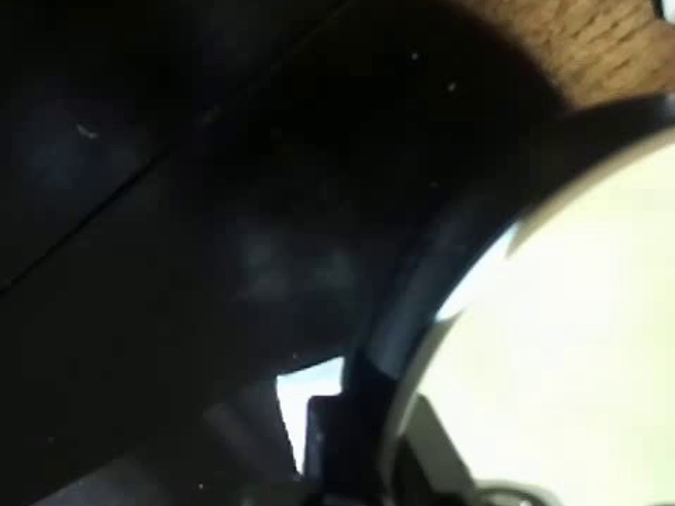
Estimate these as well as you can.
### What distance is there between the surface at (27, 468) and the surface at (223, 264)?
Somewhere around 2.7 in.

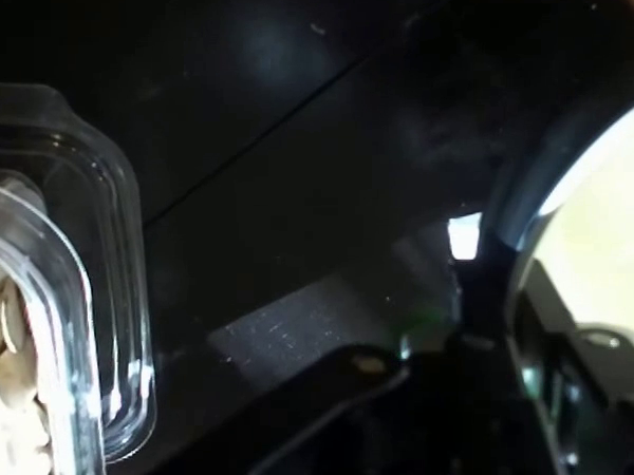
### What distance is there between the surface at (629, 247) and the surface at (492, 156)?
Somewhere around 2.2 in.

